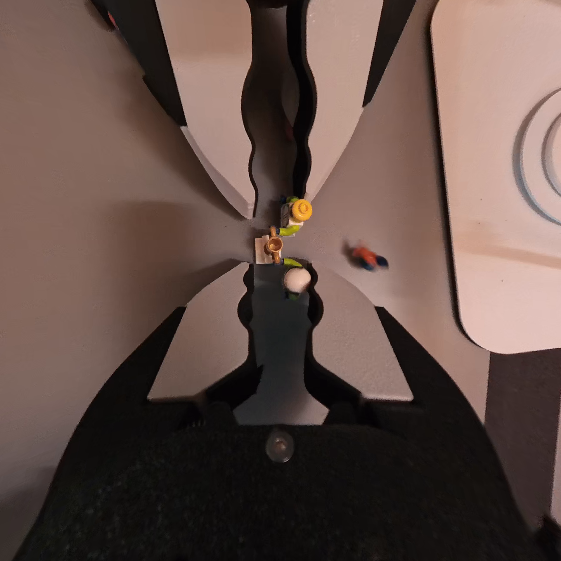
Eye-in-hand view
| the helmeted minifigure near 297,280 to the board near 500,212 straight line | 13.8 centimeters. |
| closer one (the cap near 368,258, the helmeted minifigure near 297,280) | The helmeted minifigure. |
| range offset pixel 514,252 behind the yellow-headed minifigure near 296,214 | 3.3 centimeters. |
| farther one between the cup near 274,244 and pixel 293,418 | Pixel 293,418. |
